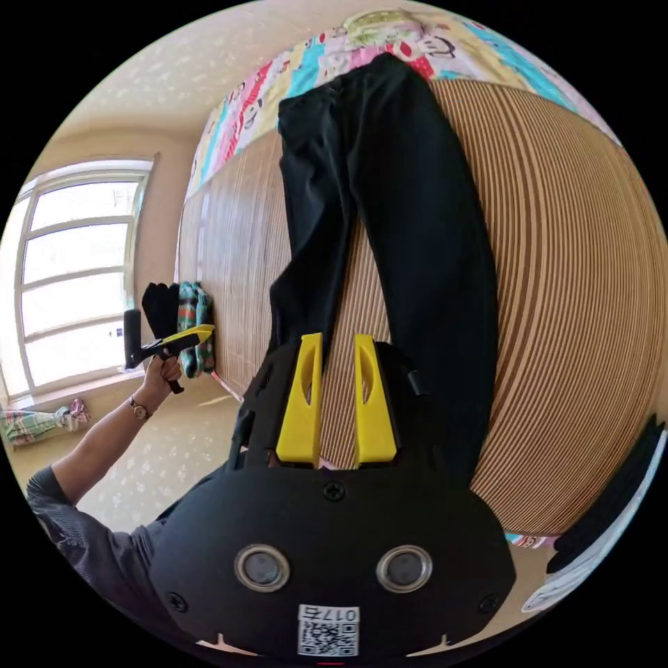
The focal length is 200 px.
- Estimate the distance from the camera to the point at (451,350). Measure in cm.
- Maybe 20.9 cm.
- At what distance from the camera does the point at (346,290) appear in cm?
- 29.7 cm or so.
- For this image, is the point at (288,255) less than 20 cm away from the camera?
- no
- From the camera, how far is the point at (431,327) in cm?
- Somewhere near 21.8 cm.
- What depth would a depth sensor at the camera report for the point at (497,281) in cm?
- Maybe 17.2 cm.
- Which lies at the greater depth: the point at (440,328) or the point at (200,285)?
- the point at (200,285)
- Work out how far the point at (440,328) is from the point at (451,350). Measure in cm.
- Around 3.0 cm.
- Judging from the image, how far is the point at (346,290) from the point at (497,281) in cm?
- It comes to 21.1 cm.
